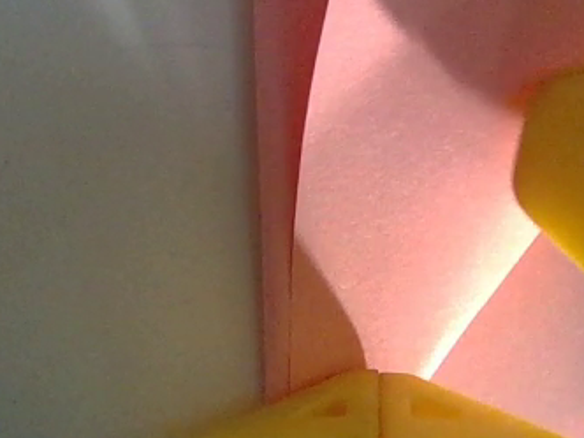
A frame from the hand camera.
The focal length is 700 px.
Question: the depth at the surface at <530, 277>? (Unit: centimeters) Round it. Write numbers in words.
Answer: eleven centimetres

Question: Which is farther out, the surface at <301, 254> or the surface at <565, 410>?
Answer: the surface at <565, 410>

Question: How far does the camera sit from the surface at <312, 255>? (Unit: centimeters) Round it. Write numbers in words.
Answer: nine centimetres

